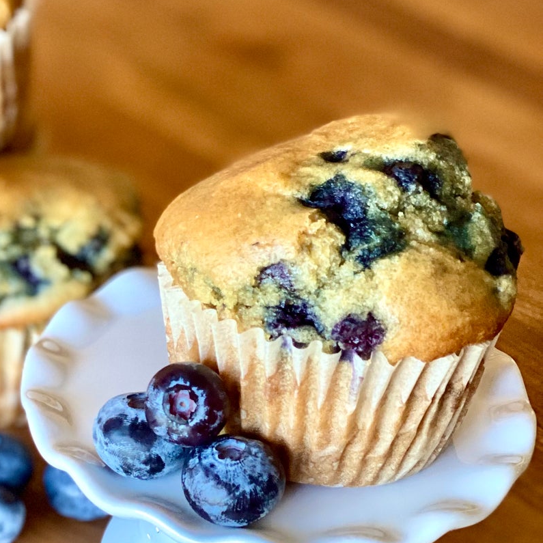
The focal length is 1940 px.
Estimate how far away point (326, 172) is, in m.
0.390
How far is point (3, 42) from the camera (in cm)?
47.9
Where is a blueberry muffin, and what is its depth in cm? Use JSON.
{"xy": [341, 291], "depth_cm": 38.0}
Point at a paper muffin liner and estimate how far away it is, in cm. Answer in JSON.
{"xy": [328, 396], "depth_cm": 38.8}
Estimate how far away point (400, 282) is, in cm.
37.8
